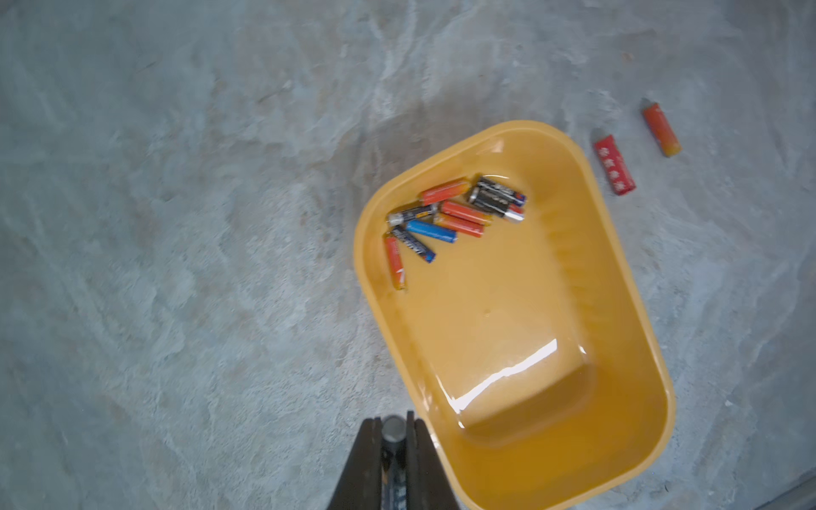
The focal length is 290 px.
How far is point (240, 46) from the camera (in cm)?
23.6
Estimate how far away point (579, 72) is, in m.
0.238
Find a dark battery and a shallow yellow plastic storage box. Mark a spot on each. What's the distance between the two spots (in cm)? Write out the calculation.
Dark battery: at (398, 230), depth ≈ 24.4 cm
Shallow yellow plastic storage box: at (517, 330), depth ≈ 25.3 cm
Offset across the image ≈ 13.3 cm
Depth offset = 25.3 - 24.4 = 0.9 cm
Straight-line distance = √(offset across the image² + depth offset²) = √(13.3² + 0.9²) = 13.3 cm
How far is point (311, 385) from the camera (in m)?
0.261
